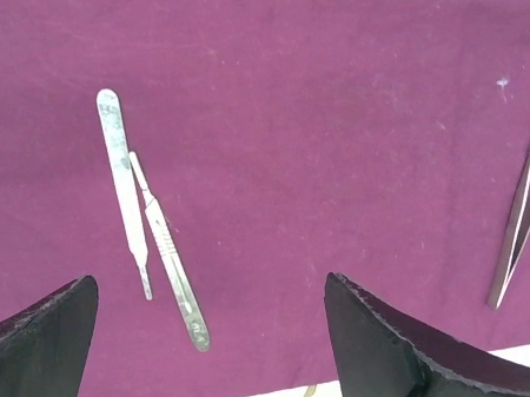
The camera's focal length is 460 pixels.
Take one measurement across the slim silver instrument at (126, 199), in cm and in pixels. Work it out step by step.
Actual size ≈ 12.1 cm
Opposite edges: (105, 90), (145, 295)
Apparent size = sqrt((145 - 105)^2 + (295 - 90)^2) = 209 px
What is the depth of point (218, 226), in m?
0.271
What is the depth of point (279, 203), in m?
0.272
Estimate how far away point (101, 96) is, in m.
0.239
